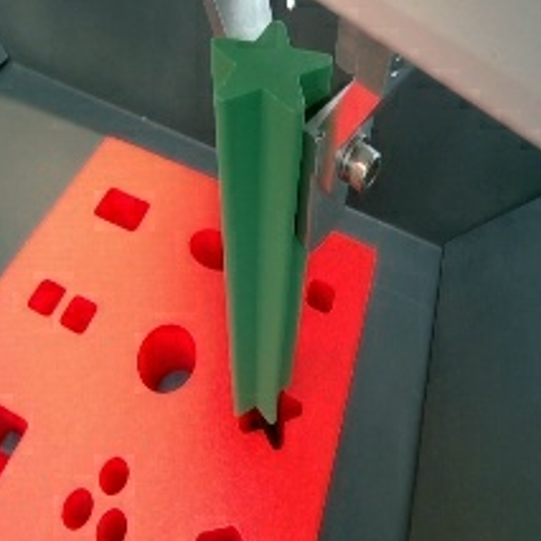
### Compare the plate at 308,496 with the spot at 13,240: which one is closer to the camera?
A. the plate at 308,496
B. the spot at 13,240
A.

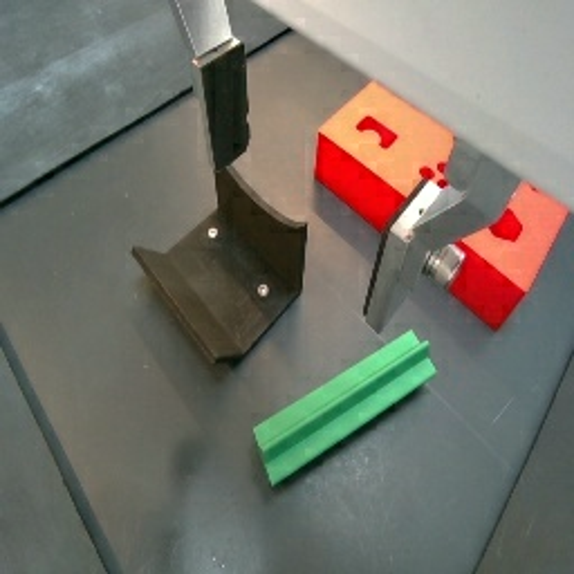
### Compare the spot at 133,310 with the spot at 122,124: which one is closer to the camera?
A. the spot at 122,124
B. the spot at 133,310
B.

